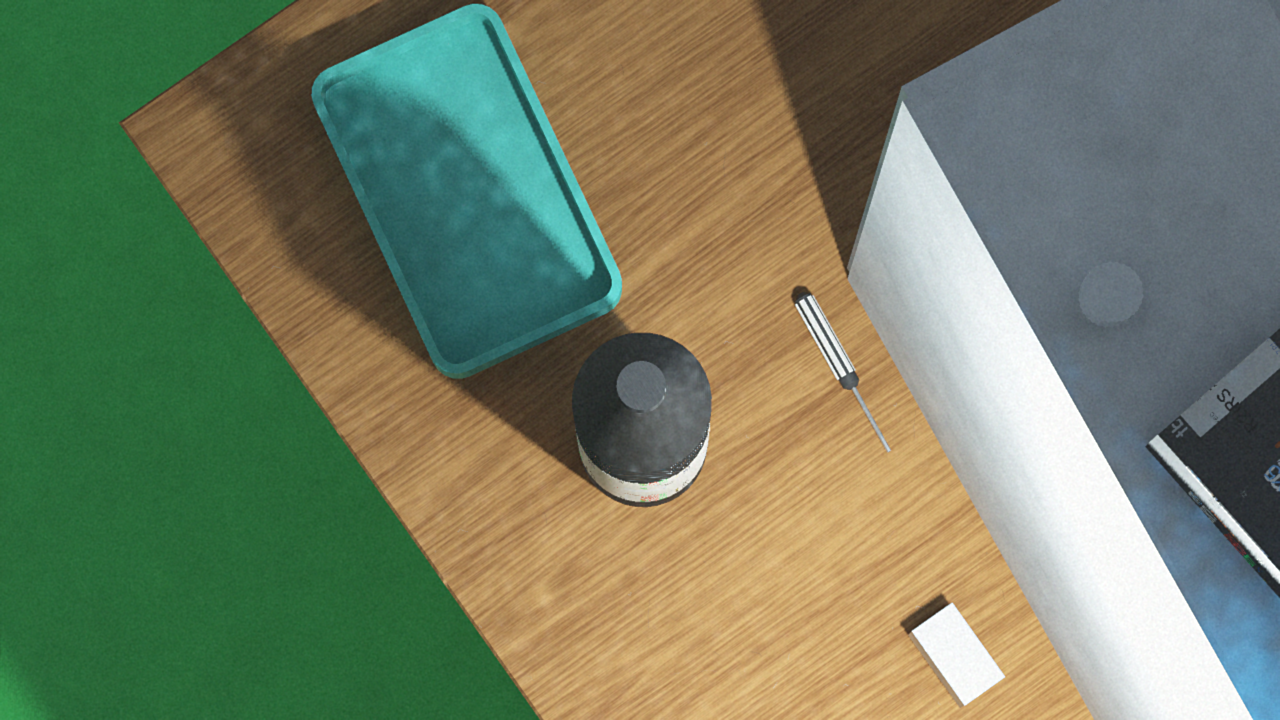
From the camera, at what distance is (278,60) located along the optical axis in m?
2.745

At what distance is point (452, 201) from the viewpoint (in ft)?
8.948

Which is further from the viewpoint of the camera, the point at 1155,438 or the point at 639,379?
the point at 639,379

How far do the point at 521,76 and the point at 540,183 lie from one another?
7.5cm

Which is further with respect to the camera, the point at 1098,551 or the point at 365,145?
the point at 365,145

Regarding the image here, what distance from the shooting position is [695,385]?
8.071 feet

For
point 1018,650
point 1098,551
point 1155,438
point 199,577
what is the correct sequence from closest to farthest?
1. point 1155,438
2. point 1098,551
3. point 1018,650
4. point 199,577

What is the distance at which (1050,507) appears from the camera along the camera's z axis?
7.756 feet

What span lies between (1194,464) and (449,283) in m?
0.813

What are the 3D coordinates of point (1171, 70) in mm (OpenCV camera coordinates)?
(285, -155, 2113)

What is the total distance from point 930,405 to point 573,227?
0.281m

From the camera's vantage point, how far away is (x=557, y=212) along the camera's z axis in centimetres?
272.6

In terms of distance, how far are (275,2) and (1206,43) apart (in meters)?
1.653

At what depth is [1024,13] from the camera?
2.747 metres

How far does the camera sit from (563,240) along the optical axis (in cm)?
272.3

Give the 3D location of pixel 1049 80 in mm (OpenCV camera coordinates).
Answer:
(219, -150, 2113)

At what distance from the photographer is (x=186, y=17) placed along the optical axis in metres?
3.629
